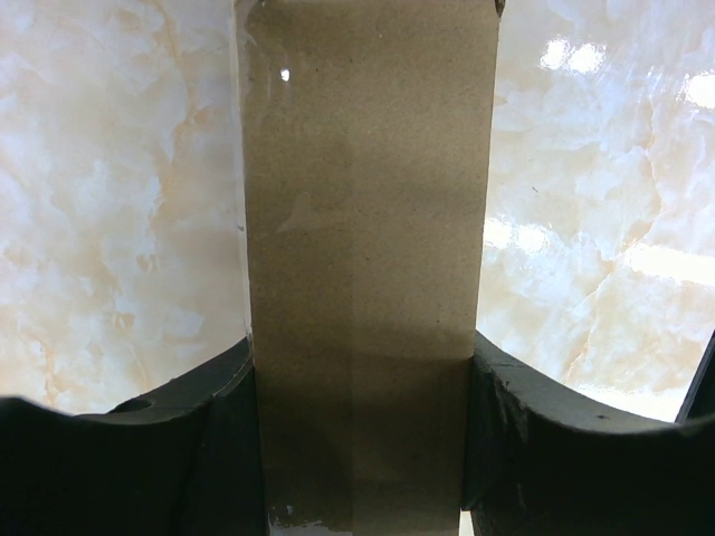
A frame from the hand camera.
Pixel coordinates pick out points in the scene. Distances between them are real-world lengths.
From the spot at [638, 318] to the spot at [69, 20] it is 26.7 centimeters.
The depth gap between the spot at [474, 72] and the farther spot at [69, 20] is 7.5 centimeters.
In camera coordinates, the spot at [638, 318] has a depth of 20.4 centimeters.
